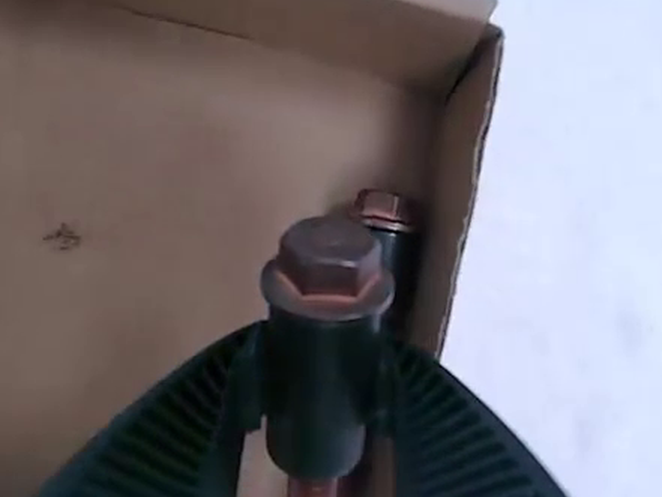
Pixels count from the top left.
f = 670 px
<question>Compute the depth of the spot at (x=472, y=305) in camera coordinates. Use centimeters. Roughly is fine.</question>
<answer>18 cm.</answer>
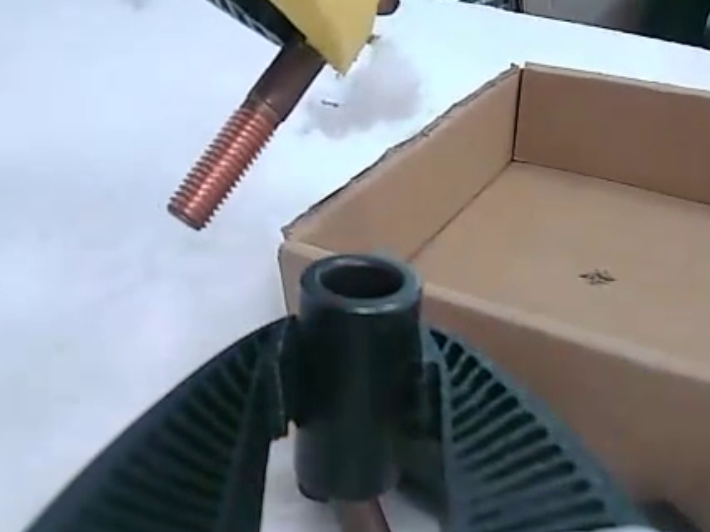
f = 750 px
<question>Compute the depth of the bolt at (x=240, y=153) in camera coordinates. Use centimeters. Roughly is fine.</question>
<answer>15 cm.</answer>
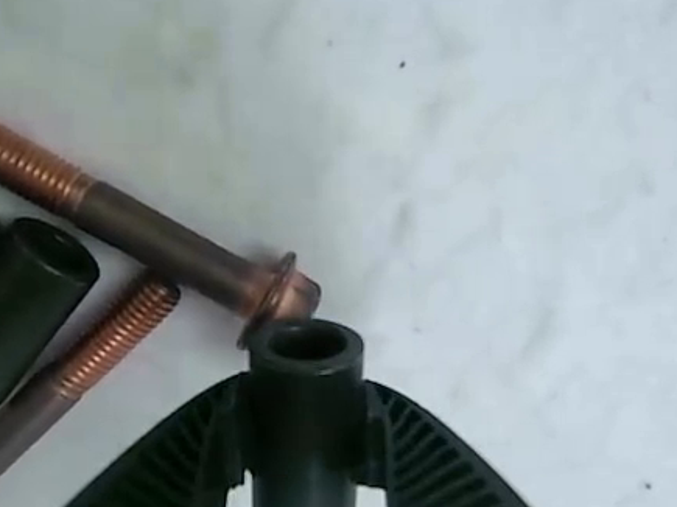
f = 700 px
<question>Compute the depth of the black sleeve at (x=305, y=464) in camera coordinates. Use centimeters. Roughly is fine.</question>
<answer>12 cm.</answer>
